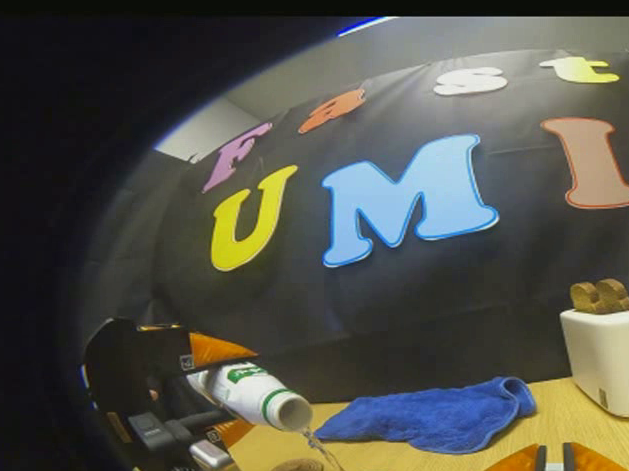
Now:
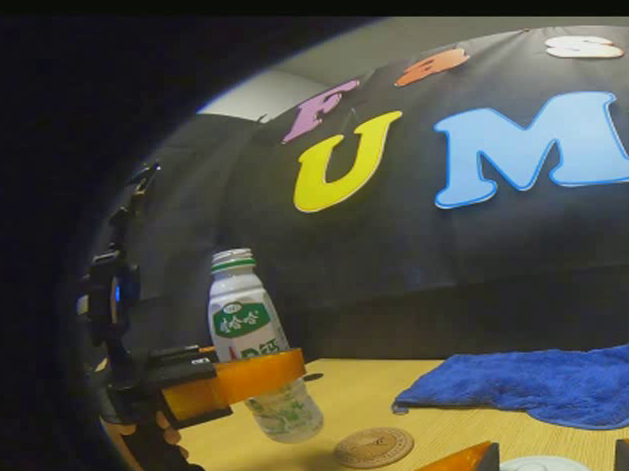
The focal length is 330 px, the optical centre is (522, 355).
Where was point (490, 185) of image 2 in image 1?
[366, 243]
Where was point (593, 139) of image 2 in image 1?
[454, 188]
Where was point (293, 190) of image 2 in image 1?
[210, 247]
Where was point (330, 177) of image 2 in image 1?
[239, 235]
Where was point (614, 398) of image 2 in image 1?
[474, 428]
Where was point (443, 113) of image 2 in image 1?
[332, 166]
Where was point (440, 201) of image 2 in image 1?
[327, 260]
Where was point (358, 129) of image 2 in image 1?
[261, 184]
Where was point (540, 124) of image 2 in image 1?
[409, 176]
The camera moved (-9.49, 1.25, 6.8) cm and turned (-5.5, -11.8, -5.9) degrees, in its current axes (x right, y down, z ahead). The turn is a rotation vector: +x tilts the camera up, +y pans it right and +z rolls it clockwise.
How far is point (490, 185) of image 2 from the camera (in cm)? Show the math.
In image 1: (366, 243)
Lens distortion: too large to triangulate
Depth ≈ 51.0 cm
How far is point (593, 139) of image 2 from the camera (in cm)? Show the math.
In image 1: (454, 188)
Lens distortion: too large to triangulate
Depth ≈ 43.1 cm
